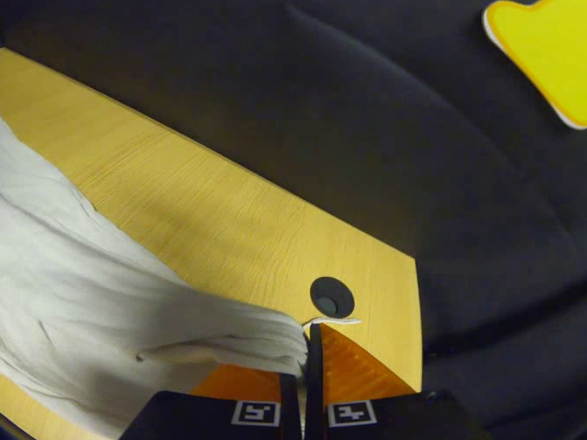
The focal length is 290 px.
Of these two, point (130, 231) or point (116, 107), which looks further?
point (116, 107)

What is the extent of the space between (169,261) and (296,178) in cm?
17.6

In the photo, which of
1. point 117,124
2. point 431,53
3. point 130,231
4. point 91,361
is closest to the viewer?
point 91,361

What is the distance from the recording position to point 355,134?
0.798ft

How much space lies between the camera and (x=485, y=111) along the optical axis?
180 millimetres

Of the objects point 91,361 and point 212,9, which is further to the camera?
point 212,9

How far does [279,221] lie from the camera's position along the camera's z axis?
0.31 meters

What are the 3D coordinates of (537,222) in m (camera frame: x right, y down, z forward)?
(0.303, 0.009, 0.249)

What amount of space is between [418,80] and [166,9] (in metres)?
0.24

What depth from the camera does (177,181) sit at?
0.27m

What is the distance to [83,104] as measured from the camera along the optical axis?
263 mm

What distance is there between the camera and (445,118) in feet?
0.65

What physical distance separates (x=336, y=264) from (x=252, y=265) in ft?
0.35

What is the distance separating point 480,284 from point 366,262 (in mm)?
189

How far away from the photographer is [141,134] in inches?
11.35

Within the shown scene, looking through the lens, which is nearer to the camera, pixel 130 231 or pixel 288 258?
pixel 130 231

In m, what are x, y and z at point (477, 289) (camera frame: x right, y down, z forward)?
(0.272, 0.122, 0.340)

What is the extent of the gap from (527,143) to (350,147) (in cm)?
18.1

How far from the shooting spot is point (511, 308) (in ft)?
0.97

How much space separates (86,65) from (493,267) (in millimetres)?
645

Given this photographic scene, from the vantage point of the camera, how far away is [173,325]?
6.65 inches

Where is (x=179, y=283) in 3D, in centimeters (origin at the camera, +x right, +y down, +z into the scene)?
(-8.8, 5.6, 19.8)

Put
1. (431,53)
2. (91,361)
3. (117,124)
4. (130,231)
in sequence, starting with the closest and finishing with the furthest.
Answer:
(91,361) < (431,53) < (130,231) < (117,124)
